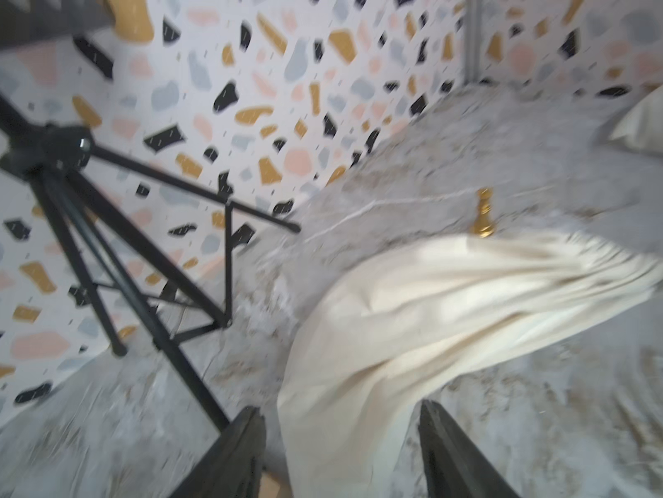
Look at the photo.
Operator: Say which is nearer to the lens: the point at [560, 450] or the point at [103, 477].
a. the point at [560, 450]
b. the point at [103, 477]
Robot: a
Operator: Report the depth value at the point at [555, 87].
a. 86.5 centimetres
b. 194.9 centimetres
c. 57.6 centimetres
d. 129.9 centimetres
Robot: c
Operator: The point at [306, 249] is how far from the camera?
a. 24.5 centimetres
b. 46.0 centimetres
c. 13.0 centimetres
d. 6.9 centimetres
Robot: b
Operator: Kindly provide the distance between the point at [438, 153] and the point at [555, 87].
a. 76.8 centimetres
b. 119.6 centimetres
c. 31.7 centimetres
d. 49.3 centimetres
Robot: c
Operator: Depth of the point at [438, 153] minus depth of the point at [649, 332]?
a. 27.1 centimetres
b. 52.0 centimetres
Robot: a
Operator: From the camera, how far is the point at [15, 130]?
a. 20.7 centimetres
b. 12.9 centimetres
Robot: a
